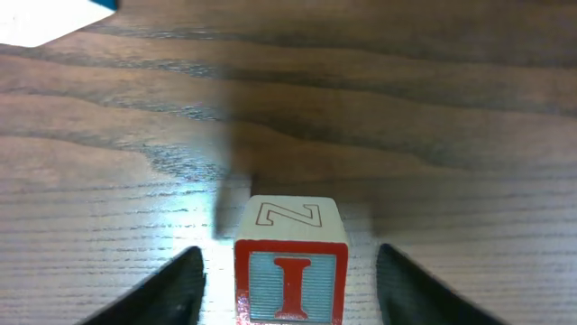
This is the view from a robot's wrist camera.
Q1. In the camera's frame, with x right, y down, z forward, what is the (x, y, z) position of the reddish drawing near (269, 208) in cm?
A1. -0.5, 1.5, 9.1

